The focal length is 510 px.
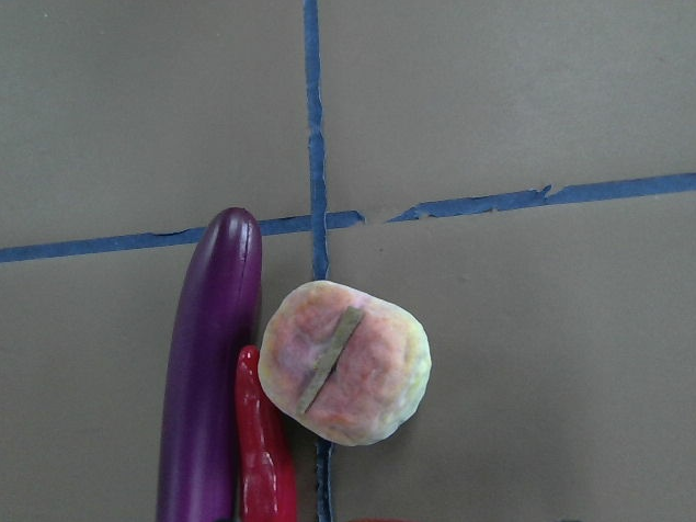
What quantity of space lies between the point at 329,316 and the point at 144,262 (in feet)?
0.527

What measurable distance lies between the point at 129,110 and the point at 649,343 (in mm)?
355

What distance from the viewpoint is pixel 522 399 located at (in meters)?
0.259

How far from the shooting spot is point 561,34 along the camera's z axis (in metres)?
0.304

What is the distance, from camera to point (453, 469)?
25.7 cm

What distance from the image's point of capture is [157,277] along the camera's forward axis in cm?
31.9

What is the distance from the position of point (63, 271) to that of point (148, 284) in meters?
0.065

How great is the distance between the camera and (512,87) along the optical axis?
0.991ft

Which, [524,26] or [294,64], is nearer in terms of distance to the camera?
[524,26]

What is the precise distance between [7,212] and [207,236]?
0.186 m

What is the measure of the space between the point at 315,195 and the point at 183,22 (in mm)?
176

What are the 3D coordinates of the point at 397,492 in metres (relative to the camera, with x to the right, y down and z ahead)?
(0.025, 0.119, 0.259)

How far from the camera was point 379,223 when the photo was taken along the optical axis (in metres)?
0.298

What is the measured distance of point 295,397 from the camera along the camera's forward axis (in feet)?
0.723

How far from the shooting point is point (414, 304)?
28.2 centimetres

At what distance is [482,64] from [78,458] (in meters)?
0.339

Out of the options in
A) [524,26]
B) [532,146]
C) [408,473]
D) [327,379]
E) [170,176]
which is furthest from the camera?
[170,176]

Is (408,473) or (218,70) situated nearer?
(408,473)

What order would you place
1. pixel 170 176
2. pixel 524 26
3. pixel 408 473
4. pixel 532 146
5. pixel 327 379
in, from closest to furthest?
1. pixel 327 379
2. pixel 408 473
3. pixel 532 146
4. pixel 524 26
5. pixel 170 176

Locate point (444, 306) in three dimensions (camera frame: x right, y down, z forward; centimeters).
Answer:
(5.3, 2.5, 27.8)

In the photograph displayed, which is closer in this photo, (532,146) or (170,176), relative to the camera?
(532,146)

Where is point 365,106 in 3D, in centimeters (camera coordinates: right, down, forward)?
(1.1, -9.7, 31.9)

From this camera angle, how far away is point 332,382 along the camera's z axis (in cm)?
21.6
